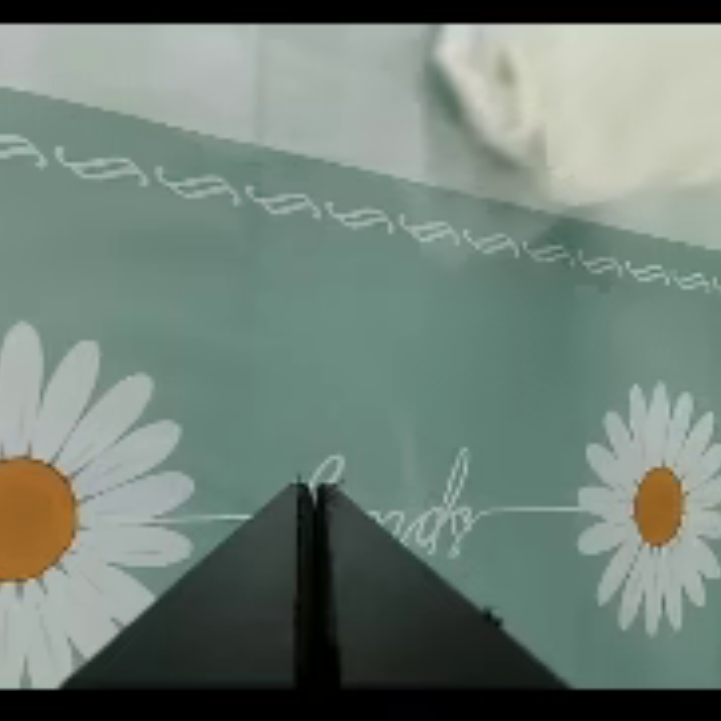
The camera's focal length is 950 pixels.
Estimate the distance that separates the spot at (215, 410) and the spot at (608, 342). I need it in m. 0.210 m
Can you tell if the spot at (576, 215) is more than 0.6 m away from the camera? Nope
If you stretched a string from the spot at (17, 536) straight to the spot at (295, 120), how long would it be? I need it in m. 0.177 m
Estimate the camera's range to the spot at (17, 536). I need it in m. 0.290 m
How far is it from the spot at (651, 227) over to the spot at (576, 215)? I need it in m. 0.055 m
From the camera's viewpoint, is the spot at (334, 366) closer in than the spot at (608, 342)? Yep
